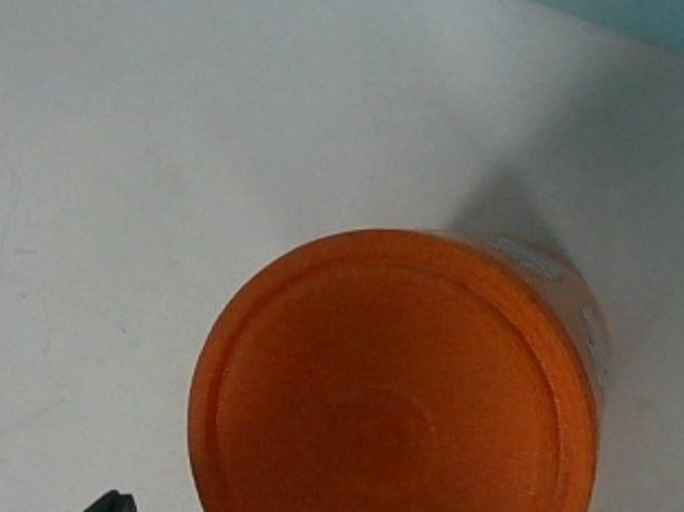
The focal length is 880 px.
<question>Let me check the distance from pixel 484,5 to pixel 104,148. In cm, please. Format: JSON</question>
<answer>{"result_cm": 8.4}</answer>
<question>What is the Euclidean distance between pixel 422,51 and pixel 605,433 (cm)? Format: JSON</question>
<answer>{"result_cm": 8.1}</answer>
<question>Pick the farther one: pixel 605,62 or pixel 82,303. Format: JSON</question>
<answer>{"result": "pixel 82,303"}</answer>
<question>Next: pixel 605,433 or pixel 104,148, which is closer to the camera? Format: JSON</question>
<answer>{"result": "pixel 605,433"}</answer>
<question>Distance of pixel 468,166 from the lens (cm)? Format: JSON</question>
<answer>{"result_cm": 16.9}</answer>
